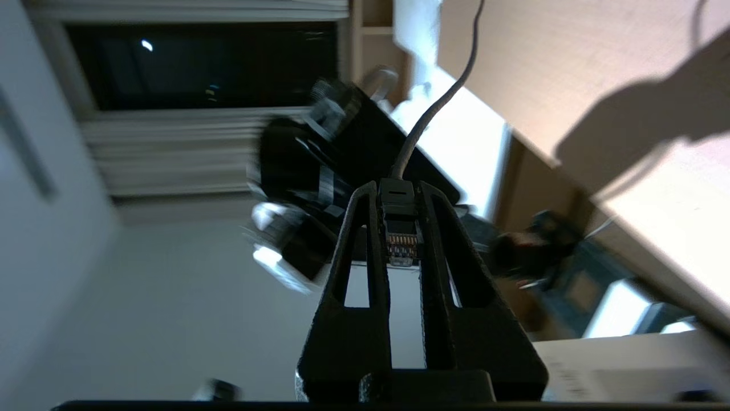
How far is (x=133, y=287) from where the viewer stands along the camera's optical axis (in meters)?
2.13

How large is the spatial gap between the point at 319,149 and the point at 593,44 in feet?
1.65

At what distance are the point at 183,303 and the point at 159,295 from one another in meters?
0.16

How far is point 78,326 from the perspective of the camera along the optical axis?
190.9 cm

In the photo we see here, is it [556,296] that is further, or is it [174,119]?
[174,119]

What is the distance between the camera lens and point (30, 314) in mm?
1771

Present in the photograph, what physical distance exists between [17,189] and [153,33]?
1.12 meters

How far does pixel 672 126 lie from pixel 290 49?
2335 millimetres

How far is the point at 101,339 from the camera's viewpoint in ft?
6.06

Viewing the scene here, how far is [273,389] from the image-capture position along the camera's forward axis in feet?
5.48

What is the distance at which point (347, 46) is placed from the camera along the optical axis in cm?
242.0

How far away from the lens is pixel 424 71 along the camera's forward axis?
2.14 m

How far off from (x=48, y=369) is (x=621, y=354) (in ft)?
7.47

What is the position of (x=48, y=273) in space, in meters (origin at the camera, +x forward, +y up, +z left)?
(1.900, -0.353, 1.638)

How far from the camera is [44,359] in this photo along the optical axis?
1751 millimetres

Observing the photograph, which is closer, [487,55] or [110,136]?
[487,55]

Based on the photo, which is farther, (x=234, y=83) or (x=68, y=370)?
(x=234, y=83)

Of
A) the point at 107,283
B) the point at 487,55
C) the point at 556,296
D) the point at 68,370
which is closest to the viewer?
the point at 556,296

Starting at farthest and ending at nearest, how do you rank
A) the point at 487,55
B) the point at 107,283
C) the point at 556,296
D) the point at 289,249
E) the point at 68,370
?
the point at 107,283 > the point at 68,370 > the point at 487,55 > the point at 556,296 > the point at 289,249

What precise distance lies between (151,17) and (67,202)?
3.786ft

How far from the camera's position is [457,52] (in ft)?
3.31

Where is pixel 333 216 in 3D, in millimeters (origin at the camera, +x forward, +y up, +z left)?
(282, -8, 25)

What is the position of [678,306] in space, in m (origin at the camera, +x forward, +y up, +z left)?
(0.455, -0.126, -0.384)
